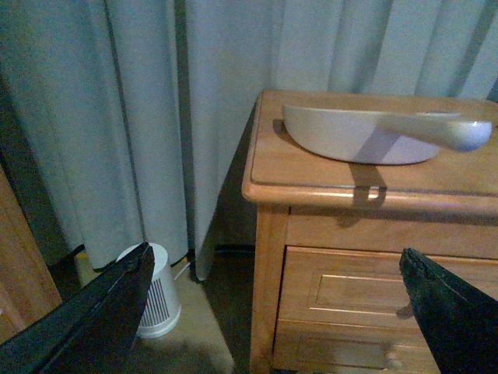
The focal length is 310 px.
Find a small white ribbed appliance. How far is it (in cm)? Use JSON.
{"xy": [156, 292], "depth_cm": 66.5}
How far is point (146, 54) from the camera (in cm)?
55.1
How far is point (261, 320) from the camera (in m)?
0.443
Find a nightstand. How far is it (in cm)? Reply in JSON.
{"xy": [311, 179], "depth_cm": 33.1}
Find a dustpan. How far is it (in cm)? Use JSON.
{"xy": [350, 140], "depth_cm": 33.8}
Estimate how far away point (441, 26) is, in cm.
57.0
